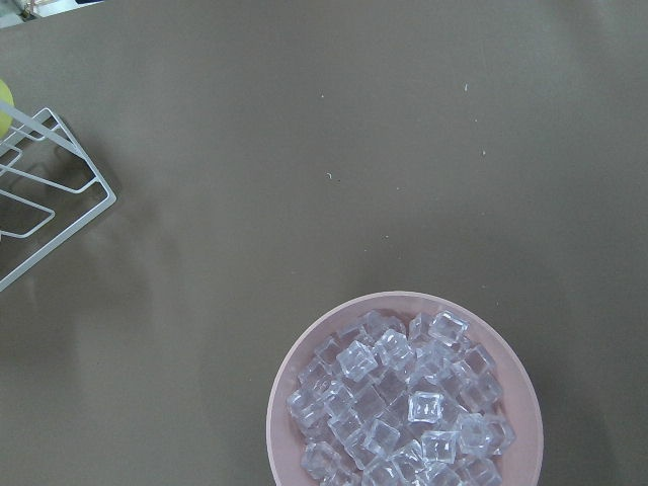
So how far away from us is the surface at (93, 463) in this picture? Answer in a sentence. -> As far as I can tell, the surface at (93, 463) is 17.6 inches from the camera.
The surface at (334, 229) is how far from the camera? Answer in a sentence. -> From the lens, the surface at (334, 229) is about 18.3 inches away.
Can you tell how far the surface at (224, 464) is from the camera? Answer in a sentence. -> In this image, the depth of the surface at (224, 464) is roughly 17.3 inches.
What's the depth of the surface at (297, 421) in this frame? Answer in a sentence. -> Measured from the camera, the surface at (297, 421) is 15.0 inches away.
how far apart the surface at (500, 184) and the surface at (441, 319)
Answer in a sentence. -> Measured point to point, the surface at (500, 184) and the surface at (441, 319) are 6.5 inches apart.
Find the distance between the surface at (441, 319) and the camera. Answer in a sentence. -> The picture puts the surface at (441, 319) at a depth of 14.7 inches.
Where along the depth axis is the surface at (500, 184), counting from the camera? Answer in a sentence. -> The camera is separated from the surface at (500, 184) by 18.1 inches.
